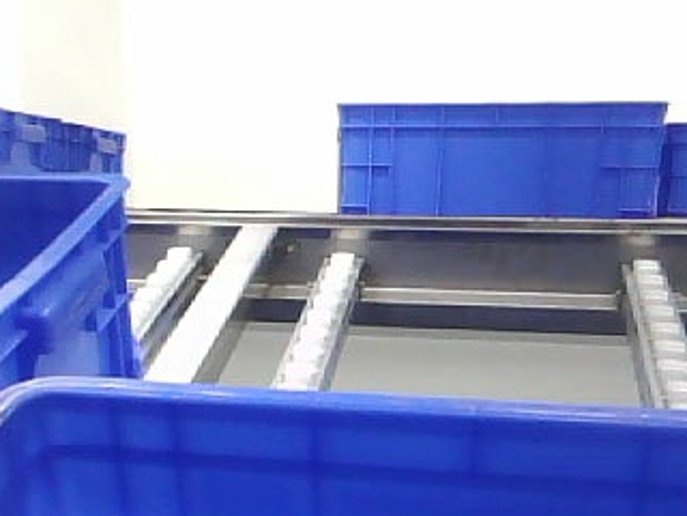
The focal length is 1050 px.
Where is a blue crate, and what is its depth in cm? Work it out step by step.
Location: (527, 158)
Edge pixels: (342, 160), (660, 160)
Size in pixels = 660 - 342 = 318 px
True size ≈ 41.8 cm
Distance from the camera = focal length * true size / size in pixels = 1050 * 41.8 / 318 = 138.0 cm
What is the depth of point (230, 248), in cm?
108.1
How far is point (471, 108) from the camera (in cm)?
142.0
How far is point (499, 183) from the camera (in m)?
1.442
